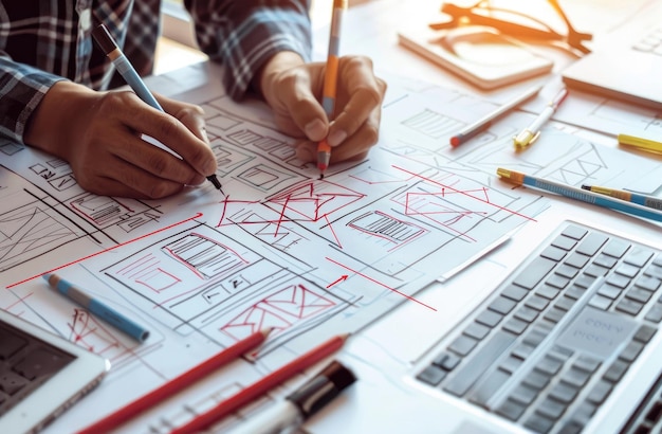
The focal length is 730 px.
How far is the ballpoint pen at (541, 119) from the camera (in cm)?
88.5
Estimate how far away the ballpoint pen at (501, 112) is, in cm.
89.8
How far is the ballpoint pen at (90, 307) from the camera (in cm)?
56.4
